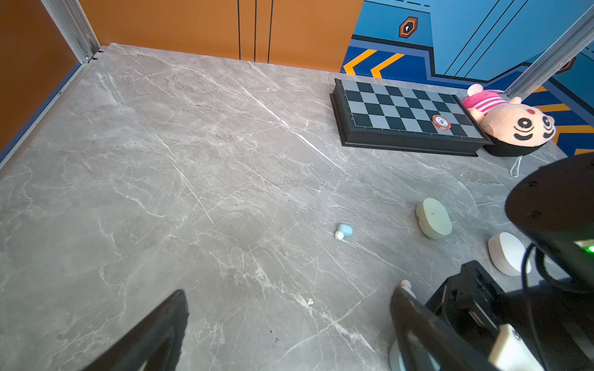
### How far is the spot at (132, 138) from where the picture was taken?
34.1 centimetres

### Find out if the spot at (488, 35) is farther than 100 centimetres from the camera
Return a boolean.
False

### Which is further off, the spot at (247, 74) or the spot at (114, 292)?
The spot at (247, 74)

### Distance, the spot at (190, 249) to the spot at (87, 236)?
12.2 centimetres

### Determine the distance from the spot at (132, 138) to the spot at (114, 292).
22.3 centimetres

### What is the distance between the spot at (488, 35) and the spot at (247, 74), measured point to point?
64.1 centimetres

